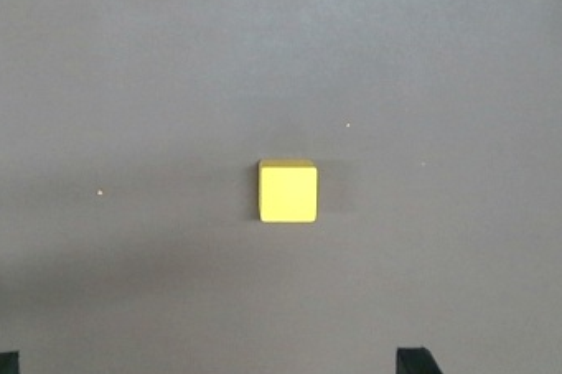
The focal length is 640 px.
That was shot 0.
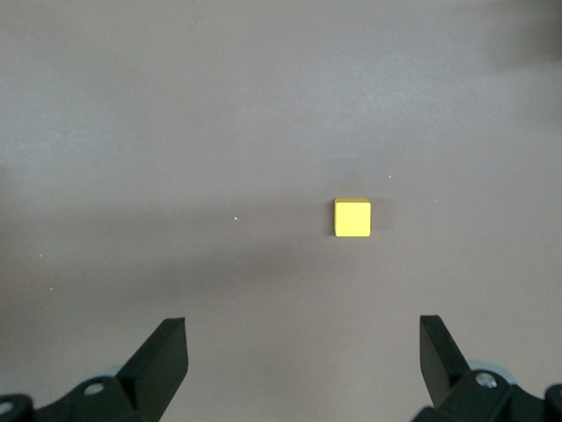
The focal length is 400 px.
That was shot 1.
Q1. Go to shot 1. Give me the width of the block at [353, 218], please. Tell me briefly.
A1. The block at [353, 218] is approximately 5.5 centimeters in width.

